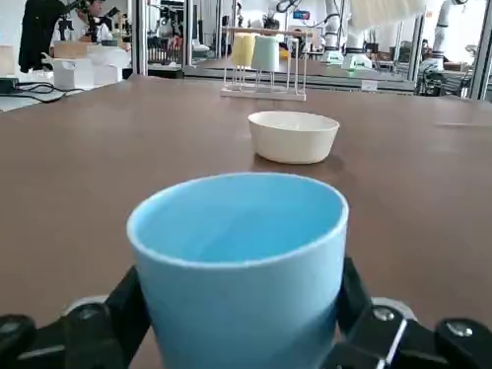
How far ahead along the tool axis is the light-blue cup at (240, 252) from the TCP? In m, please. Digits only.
0.006

